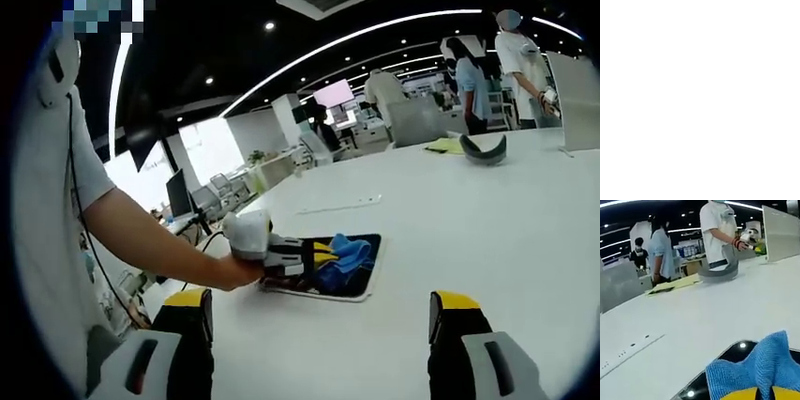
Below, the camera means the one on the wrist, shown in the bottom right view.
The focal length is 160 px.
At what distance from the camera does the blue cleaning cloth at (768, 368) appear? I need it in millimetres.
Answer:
Approximately 114mm
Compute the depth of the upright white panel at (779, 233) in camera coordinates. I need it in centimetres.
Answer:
Approximately 93.8cm
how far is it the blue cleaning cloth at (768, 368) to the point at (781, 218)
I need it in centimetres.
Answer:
Approximately 114.5cm
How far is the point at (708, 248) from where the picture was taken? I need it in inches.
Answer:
Approximately 57.4in
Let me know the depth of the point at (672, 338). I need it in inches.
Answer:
Approximately 10.7in
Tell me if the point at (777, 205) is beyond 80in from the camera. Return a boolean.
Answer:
True
